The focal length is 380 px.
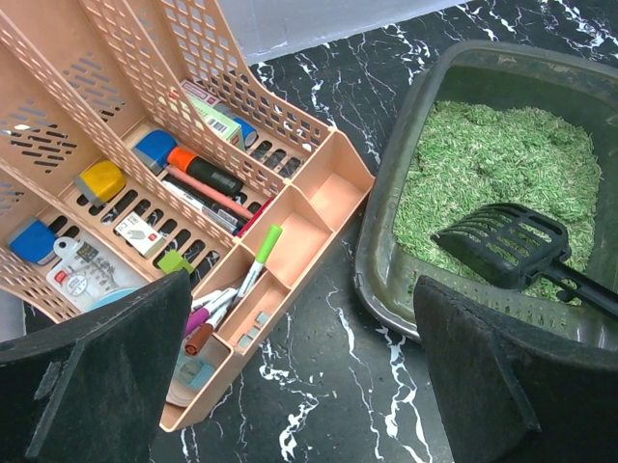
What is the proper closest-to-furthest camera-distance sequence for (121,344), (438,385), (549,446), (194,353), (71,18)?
(549,446)
(121,344)
(438,385)
(194,353)
(71,18)

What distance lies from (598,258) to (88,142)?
0.61 m

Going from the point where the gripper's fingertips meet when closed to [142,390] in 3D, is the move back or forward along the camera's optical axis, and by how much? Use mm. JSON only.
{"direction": "back", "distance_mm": 40}

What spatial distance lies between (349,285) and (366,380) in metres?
0.10

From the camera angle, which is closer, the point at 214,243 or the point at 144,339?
the point at 144,339

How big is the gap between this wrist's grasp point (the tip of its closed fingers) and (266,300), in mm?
276

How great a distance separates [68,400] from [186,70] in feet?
1.71

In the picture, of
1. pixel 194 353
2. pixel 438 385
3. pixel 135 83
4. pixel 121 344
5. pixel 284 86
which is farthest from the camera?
pixel 284 86

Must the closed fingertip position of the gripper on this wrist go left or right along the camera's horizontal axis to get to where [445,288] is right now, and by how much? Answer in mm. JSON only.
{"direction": "right", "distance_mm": 48}

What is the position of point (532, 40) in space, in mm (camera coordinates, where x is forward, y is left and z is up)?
(566, -349, 293)

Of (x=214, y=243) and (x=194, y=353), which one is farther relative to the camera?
(x=214, y=243)

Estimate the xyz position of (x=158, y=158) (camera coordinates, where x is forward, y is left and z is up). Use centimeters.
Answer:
(47.8, 18.1, 9.5)

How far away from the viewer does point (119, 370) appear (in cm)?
9.6

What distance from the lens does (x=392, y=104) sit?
0.53m

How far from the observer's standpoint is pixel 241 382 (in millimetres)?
402

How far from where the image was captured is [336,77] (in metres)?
0.55

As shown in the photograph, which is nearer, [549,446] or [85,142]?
[549,446]

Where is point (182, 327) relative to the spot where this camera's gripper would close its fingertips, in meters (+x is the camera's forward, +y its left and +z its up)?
(-0.006, 0.044, -0.017)

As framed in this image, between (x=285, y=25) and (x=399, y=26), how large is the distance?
7.14 inches

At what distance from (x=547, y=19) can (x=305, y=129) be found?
1.488 ft

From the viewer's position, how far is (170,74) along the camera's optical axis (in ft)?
1.17

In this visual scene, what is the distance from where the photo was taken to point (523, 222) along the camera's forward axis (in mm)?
391

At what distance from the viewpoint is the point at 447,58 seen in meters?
0.42

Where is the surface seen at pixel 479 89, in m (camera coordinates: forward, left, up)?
(0.484, -0.229, 0.187)

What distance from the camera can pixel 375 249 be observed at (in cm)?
36.4

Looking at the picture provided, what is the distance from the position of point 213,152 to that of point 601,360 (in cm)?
44.3

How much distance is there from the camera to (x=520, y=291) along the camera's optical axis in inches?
14.35
